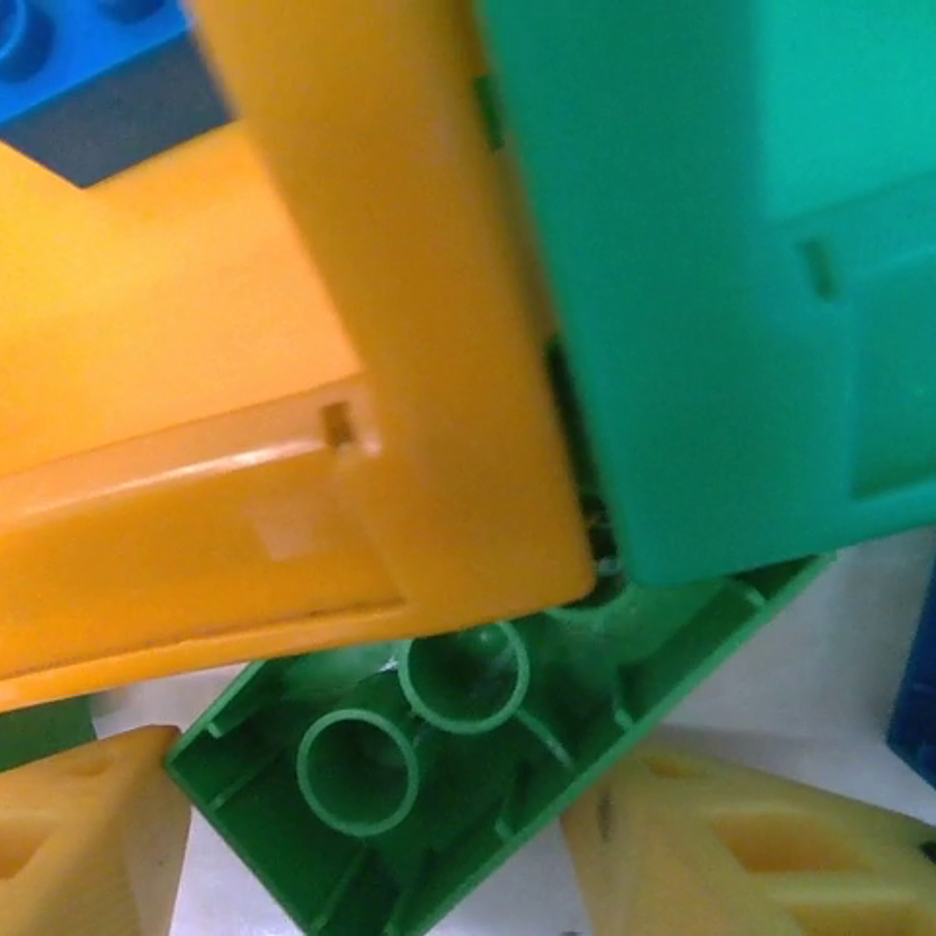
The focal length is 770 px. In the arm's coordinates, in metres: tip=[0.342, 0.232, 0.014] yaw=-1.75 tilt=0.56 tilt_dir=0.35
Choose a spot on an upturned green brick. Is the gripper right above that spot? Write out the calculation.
Upturned green brick: pixel (342, 779)
Going straight down, the gripper lands at: (385, 766)
Error right in the picture ≈ -0.003 m
Error up in the picture ≈ 0.000 m
Picture right, in the arm's axes = (cos(yaw), sin(yaw)) = (cos(-1.75), sin(-1.75)) = (-0.178, -0.984)
Picture up, in the arm's axes = (-sin(yaw), cos(yaw)) = (0.984, -0.178)
Move = error right × picture right + error up × picture up = -0.003 × (-0.178, -0.984) + 0.000 × (0.984, -0.178) = (0.001, 0.003) m
Target = tip + move = (0.342, 0.232) + (0.001, 0.003) = (0.343, 0.235) m
Length of the move = √(0.001² + 0.003²) = 0.003 m
Lined up (within 0.02 m)? 0.003 < 0.02, so yes
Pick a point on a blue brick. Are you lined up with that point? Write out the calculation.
Blue brick: pixel (80, 78)
Going straight down, the gripper lands at: (385, 766)
Error right in the picture ≈ -0.030 m
Error up in the picture ≈ 0.080 m
Picture right, in the arm's axes = (cos(yaw), sin(yaw)) = (cos(-1.75), sin(-1.75)) = (-0.178, -0.984)
Picture up, in the arm's axes = (-sin(yaw), cos(yaw)) = (0.984, -0.178)
Move = error right × picture right + error up × picture up = -0.030 × (-0.178, -0.984) + 0.080 × (0.984, -0.178) = (0.084, 0.015) m
Target = tip + move = (0.342, 0.232) + (0.084, 0.015) = (0.426, 0.247) m
Length of the move = √(0.084² + 0.015²) = 0.085 m
Lined up (within 0.02 m)? 0.085 ≥ 0.02, so no
